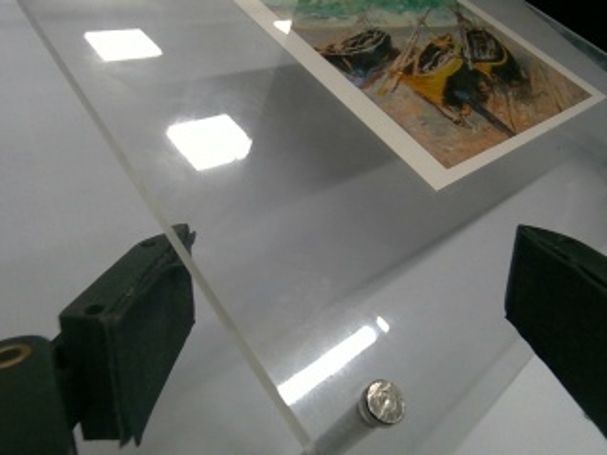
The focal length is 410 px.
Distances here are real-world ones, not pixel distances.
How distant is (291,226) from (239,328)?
5.6cm

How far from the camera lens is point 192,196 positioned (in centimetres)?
16.8

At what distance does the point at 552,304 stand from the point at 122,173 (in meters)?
0.15

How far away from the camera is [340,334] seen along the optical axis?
159 mm

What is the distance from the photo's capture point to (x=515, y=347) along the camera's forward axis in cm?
18.5

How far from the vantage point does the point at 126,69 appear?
19.5 cm

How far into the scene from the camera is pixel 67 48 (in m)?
0.19

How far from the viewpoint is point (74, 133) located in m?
0.17

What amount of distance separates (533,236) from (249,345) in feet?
0.29

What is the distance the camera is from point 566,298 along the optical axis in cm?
7.9

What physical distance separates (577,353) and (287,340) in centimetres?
9.0

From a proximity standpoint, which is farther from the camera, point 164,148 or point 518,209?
point 518,209

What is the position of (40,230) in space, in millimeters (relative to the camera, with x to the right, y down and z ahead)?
(-90, 1, 141)

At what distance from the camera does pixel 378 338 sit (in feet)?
0.54

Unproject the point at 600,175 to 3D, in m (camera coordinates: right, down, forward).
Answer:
(0.222, -0.039, 0.305)

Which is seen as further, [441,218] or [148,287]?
[441,218]

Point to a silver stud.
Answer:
(382, 402)

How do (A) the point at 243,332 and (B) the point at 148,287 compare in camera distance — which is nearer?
(B) the point at 148,287
